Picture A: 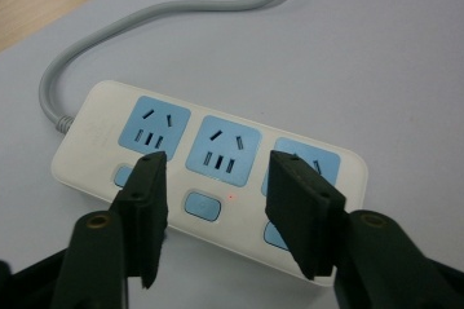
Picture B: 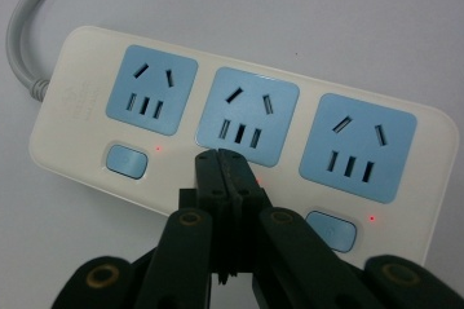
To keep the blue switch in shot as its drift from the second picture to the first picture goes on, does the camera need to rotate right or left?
right
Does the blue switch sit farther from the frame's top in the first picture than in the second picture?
yes
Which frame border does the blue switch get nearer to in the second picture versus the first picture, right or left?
left
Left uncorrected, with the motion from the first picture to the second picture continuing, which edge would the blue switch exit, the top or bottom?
top
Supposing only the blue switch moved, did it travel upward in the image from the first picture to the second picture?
yes
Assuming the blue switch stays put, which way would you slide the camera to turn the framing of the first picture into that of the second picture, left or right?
right
